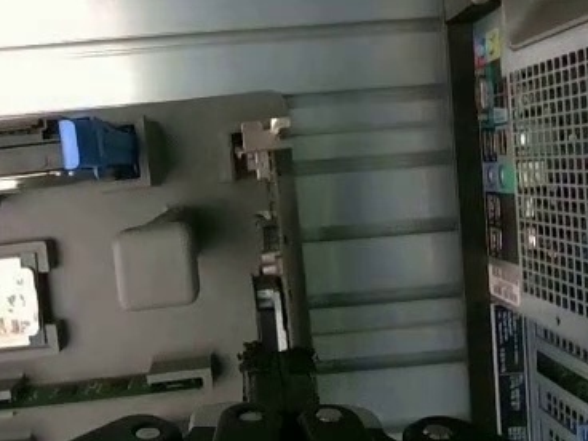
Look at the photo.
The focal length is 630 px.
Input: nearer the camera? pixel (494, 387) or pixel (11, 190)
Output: Weighing pixel (494, 387) against pixel (11, 190) for camera distance, the nearer is pixel (11, 190).
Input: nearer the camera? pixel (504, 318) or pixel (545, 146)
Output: Weighing pixel (504, 318) against pixel (545, 146) for camera distance, the nearer is pixel (545, 146).
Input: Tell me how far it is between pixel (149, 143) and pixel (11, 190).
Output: The Euclidean distance from pixel (149, 143) to pixel (11, 190) measures 11.7cm.
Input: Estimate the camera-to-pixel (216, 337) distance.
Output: The estimated depth of pixel (216, 337) from the camera is 37.2cm.
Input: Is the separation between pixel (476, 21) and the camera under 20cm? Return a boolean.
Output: false
